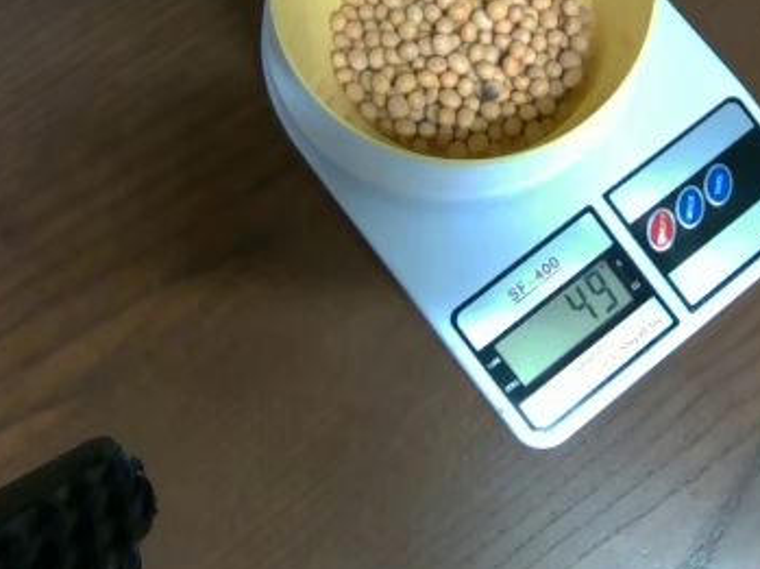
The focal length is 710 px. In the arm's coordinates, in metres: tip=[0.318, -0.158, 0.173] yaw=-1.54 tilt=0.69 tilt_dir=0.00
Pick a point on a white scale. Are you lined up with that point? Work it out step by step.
White scale: pixel (604, 258)
Going straight down, the gripper lands at: (465, 425)
Error right in the picture ≈ 0.051 m
Error up in the picture ≈ 0.061 m
Picture right, in the arm's axes = (cos(yaw), sin(yaw)) = (cos(-1.54), sin(-1.54)) = (0.031, -1.000)
Picture up, in the arm's axes = (-sin(yaw), cos(yaw)) = (1.000, 0.031)
Move = error right × picture right + error up × picture up = 0.051 × (0.031, -1.000) + 0.061 × (1.000, 0.031) = (0.063, -0.049) m
Goal = tip + move = (0.318, -0.158) + (0.063, -0.049) = (0.381, -0.207) m
Length of the move = √(0.063² + (-0.049)²) = 0.080 m
Lined up (within 0.02 m)? 0.080 ≥ 0.02, so no
